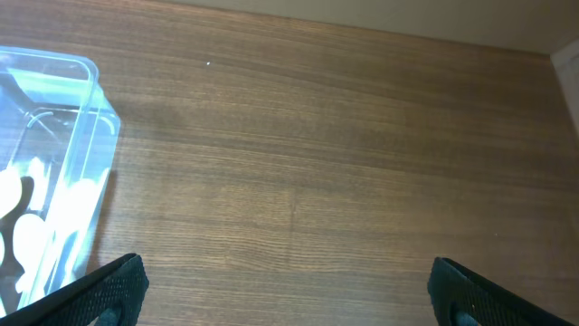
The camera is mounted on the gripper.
3D distance between point column 289, row 110 and point column 25, row 81: 12.2 in
3D distance between point column 490, row 273 and point column 381, row 102: 10.9 in
3D distance between point column 124, row 142 and point column 184, row 113: 3.3 in
point column 25, row 81 or point column 381, row 102 in front: point column 25, row 81
depth at point column 496, row 121: 18.7 in
distance camera to point column 184, row 113: 15.6 in
